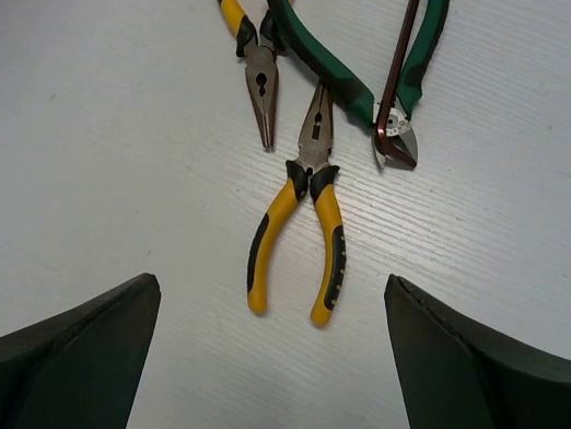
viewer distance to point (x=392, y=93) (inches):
10.4
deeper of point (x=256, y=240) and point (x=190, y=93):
point (x=190, y=93)
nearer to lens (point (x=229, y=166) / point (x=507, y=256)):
point (x=507, y=256)
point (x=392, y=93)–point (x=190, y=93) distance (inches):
5.4
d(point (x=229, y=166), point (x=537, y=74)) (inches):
8.0
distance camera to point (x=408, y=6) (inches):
11.3
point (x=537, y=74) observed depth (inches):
10.6
